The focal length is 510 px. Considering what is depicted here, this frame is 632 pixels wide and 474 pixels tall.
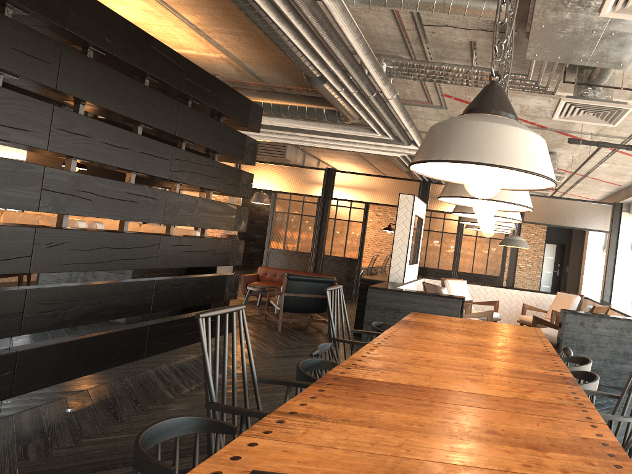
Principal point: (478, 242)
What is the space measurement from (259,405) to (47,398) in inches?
94.5

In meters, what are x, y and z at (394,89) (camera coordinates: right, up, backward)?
(-0.78, 1.39, -4.68)

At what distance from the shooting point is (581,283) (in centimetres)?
1406

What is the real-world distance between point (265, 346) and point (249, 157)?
219 centimetres

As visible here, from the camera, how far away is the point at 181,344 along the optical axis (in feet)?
16.1

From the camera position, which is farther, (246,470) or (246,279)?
(246,279)

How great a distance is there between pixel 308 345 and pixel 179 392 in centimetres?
226

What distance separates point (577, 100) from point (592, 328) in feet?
9.78

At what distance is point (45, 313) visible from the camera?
3342 millimetres

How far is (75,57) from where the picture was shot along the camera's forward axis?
3.32 meters

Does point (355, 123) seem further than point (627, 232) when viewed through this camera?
No

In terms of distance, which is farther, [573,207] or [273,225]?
[273,225]

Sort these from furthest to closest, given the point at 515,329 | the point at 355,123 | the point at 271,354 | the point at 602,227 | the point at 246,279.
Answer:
the point at 602,227, the point at 246,279, the point at 355,123, the point at 271,354, the point at 515,329

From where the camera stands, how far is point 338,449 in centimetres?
142

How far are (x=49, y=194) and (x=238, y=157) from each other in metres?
2.36

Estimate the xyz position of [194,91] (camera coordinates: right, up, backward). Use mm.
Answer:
(-2558, 1359, -4615)

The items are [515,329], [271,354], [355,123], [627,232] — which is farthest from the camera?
[627,232]

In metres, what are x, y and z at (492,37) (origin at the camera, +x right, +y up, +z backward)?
(0.10, 1.63, -4.10)

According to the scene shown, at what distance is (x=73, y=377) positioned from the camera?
3.64 m

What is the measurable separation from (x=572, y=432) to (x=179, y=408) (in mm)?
3183

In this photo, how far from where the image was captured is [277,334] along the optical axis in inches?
265

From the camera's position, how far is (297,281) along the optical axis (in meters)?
7.13

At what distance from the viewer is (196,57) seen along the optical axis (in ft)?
18.1
